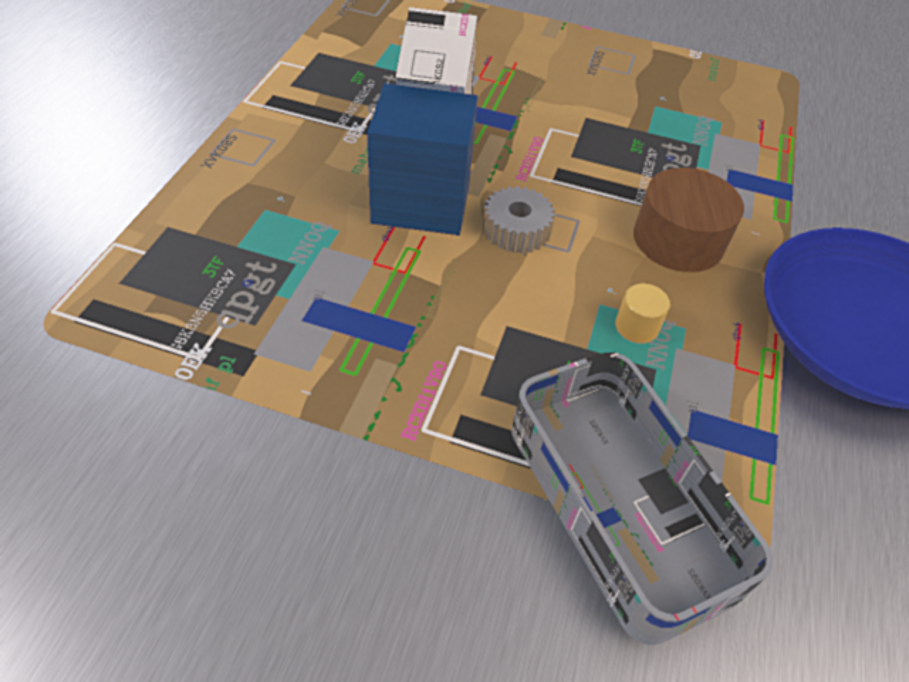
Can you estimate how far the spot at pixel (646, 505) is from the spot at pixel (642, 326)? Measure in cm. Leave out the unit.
10.0
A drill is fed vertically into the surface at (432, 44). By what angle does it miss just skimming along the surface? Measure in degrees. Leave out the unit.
66
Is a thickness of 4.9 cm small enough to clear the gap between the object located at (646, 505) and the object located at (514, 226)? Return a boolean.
true
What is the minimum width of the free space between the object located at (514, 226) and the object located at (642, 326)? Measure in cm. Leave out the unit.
6.6
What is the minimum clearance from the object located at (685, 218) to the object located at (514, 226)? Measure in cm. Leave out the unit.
5.2
